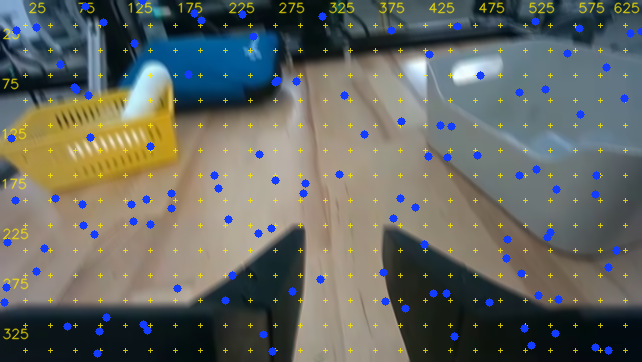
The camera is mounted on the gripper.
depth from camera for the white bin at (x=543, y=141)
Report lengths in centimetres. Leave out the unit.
27.0
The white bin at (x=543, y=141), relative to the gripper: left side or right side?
right
